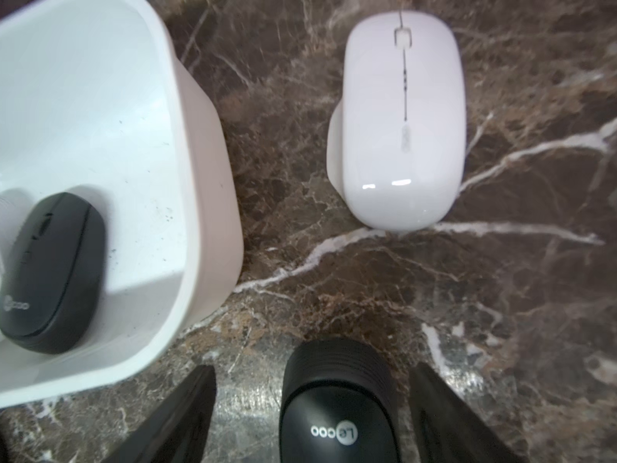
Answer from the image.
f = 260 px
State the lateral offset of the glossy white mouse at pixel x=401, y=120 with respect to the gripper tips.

4.1 cm to the right

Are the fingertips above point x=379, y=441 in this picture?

yes

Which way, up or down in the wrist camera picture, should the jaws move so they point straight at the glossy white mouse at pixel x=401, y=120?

up

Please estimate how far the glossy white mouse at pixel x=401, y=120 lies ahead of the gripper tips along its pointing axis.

~6.4 cm

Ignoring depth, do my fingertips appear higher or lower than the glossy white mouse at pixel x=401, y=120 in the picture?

lower

